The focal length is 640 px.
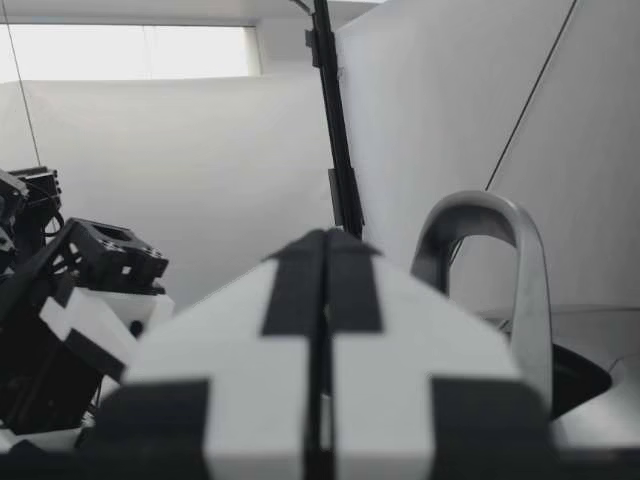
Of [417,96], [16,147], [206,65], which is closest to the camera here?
[417,96]

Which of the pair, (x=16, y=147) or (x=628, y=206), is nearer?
(x=628, y=206)

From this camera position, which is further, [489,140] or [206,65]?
[206,65]

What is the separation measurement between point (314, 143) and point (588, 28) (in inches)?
21.81

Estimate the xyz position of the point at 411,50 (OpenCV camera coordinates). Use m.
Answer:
(0.105, -0.221, 0.706)

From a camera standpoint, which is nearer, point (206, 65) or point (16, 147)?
point (16, 147)

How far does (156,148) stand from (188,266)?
18.8 cm

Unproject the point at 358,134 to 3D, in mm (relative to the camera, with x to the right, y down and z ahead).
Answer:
(55, -153, 850)

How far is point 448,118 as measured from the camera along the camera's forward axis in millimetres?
671

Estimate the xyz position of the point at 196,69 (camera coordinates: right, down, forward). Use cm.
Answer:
(-50.2, -74.9, 265.2)

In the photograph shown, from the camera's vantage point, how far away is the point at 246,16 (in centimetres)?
280.4

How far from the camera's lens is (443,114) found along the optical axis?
67.7 centimetres

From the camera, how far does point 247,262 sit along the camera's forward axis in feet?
3.27

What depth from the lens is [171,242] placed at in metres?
0.99

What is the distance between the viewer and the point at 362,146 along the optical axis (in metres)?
0.84

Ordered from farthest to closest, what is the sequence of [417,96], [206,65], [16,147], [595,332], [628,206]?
1. [206,65]
2. [16,147]
3. [417,96]
4. [628,206]
5. [595,332]

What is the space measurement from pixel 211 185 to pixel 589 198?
0.61 metres

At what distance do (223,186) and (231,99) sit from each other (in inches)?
5.35

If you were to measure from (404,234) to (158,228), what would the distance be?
0.40 m

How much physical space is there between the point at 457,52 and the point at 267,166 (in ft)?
1.39

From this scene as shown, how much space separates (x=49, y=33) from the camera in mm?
2416

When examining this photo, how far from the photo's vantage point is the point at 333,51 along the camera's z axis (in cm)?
85.7

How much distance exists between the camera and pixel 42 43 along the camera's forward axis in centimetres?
240.8
